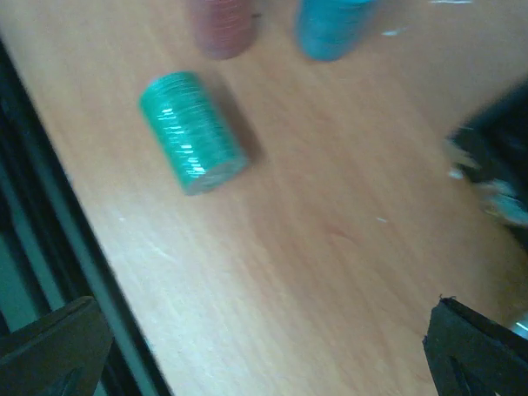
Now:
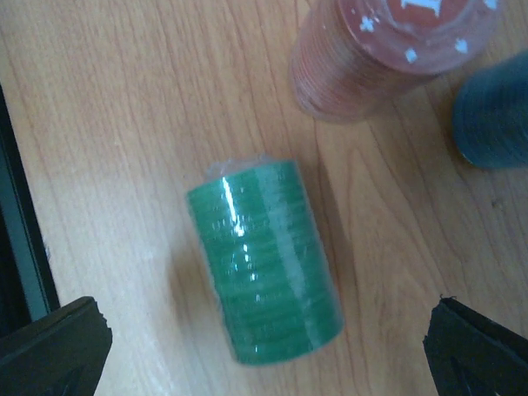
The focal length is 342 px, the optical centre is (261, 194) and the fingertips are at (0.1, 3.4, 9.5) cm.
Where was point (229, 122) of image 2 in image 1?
[162, 68]
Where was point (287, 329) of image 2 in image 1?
[205, 152]
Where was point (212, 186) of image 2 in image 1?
[149, 90]
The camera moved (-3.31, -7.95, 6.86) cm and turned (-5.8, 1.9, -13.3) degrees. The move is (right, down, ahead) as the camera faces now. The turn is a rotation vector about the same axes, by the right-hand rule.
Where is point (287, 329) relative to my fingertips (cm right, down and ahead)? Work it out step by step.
In image 1: (205, 152)
Lens distortion: small
Without the rotation = (205, 152) rotated by (5.8, -1.9, 13.3) degrees = (208, 103)
Parallax in y = 103 - 329 = -226 px
Pixels from centre = 103 - 194 = -91 px
Depth = (focal length * move down - pixels from centre * move ahead) / parallax = (342 * (-7.95) - (-91) * 6.86) / (-226) = (-2718.9 - (-624.26)) / (-226) = -2094.64 / (-226) = 9.3 cm
Right of the camera = (x - centre x) * depth / focal length = (287 - 261) * 9.3 / 342 = 0.7 cm
Down from the camera = (y - centre y) * depth / focal length = (329 - 194) * 9.3 / 342 = 3.7 cm
Offset = (right, down, depth) - fingertips = (0.7, 3.7, 9.3) - (0.1, 3.4, 9.5) = (0.6, 0.3, -0.2) cm
Between the fingers? yes
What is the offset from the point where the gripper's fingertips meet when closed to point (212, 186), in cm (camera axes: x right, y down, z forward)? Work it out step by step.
In image 1: (149, 90)
Lens distortion: small
Without the rotation = (149, 90) rotated by (5.8, -1.9, 13.3) degrees = (164, 24)
Parallax in y = 24 - 186 = -162 px
Pixels from centre = 24 - 194 = -170 px
Depth = (focal length * move down - pixels from centre * move ahead) / parallax = (342 * (-7.95) - (-170) * 6.86) / (-162) = (-2718.9 - (-1166.2)) / (-162) = -1552.7 / (-162) = 9.6 cm
Right of the camera = (x - centre x) * depth / focal length = (212 - 261) * 9.6 / 342 = -1.4 cm
Down from the camera = (y - centre y) * depth / focal length = (186 - 194) * 9.6 / 342 = -0.2 cm
Offset = (right, down, depth) - fingertips = (-1.4, -0.2, 9.6) - (0.1, 3.4, 9.5) = (-1.5, -3.6, 0.1) cm
Between the fingers? no
